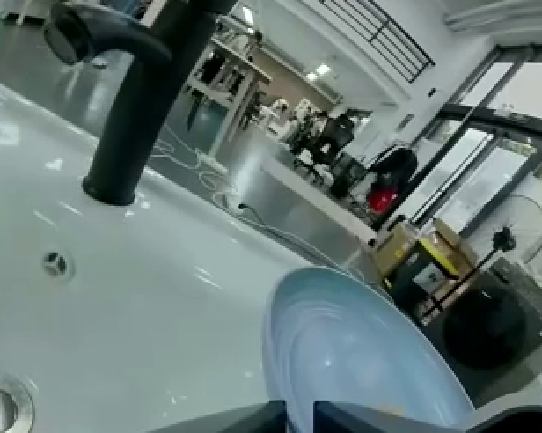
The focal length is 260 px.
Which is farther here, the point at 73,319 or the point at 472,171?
the point at 472,171

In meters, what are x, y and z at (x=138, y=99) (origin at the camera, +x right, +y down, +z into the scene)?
(-0.091, -0.083, 0.176)

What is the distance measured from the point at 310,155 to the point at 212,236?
168.89 inches

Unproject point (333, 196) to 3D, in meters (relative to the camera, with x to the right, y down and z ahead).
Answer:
(1.007, -0.347, 4.319)

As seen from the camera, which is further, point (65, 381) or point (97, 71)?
point (97, 71)

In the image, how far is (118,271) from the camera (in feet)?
0.517

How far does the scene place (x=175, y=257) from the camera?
0.647ft

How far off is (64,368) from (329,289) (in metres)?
0.192

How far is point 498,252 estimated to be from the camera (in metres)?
1.945

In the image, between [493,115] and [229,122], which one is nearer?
[229,122]

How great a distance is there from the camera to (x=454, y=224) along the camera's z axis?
293.2 centimetres

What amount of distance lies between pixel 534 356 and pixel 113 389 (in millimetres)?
1719

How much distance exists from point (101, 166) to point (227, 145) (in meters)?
2.725

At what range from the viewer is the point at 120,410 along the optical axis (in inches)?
3.63

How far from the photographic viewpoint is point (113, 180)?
0.197 metres

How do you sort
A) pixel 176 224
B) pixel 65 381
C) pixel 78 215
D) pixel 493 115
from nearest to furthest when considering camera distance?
1. pixel 65 381
2. pixel 78 215
3. pixel 176 224
4. pixel 493 115

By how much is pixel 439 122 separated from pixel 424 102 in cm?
47.4

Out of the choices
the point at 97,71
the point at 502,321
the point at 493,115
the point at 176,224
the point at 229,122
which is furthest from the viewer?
the point at 493,115

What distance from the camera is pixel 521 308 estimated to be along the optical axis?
3.312 ft

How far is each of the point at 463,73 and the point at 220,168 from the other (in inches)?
196.25

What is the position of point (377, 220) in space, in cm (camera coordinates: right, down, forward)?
(160.9, 2.9, 388.9)

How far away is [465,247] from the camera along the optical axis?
86.44 inches

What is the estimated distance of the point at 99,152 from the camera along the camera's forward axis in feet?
0.624
